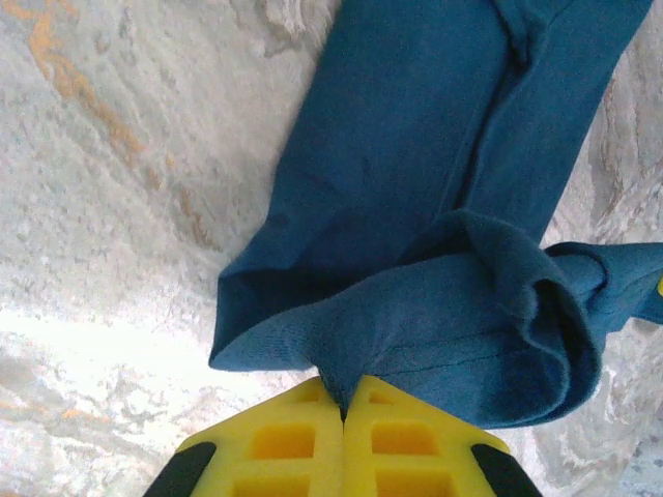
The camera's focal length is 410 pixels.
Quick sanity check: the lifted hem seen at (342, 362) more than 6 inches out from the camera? nope
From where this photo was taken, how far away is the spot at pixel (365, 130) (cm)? I'd estimate 19.6 centimeters.
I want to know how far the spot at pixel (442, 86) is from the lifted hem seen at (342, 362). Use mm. About 180 millimeters apart.
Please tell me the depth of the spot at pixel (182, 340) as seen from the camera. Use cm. Approximately 19.2 centimeters.
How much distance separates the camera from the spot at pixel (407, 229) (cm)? The depth is 23.2 centimeters.
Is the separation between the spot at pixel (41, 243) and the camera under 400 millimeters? yep
